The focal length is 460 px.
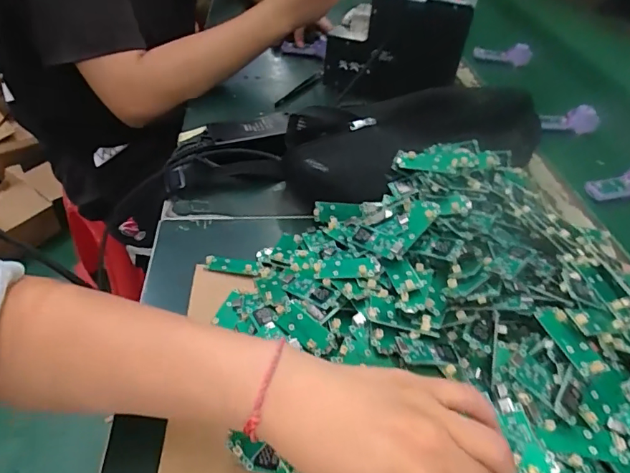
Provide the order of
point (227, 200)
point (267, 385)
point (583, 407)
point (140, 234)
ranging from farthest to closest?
point (140, 234)
point (227, 200)
point (583, 407)
point (267, 385)

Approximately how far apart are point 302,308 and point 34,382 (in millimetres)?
178

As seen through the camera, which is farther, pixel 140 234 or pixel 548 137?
pixel 548 137

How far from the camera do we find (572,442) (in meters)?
0.29

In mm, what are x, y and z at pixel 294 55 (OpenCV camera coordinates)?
(-33, -296, 742)

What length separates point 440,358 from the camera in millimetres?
313

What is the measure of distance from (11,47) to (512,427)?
2.431 feet

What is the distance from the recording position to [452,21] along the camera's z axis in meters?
0.56

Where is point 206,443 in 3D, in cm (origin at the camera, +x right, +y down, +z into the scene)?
(-6.8, 12.8, 29.0)

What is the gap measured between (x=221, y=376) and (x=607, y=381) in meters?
0.25

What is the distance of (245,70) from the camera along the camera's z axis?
2.146 feet

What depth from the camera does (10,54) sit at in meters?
0.63

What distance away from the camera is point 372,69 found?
1.979ft

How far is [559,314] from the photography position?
317 millimetres

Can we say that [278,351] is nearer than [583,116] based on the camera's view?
Yes

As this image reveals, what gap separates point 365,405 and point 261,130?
1.177ft

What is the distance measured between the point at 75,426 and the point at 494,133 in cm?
96.5

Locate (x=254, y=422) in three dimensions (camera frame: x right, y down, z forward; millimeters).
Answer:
(-30, 92, 233)

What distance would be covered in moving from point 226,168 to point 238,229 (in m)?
0.08

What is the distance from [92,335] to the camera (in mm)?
267

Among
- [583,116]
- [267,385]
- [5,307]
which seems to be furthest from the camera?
[583,116]

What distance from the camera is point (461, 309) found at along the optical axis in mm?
328

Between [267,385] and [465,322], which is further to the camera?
[465,322]
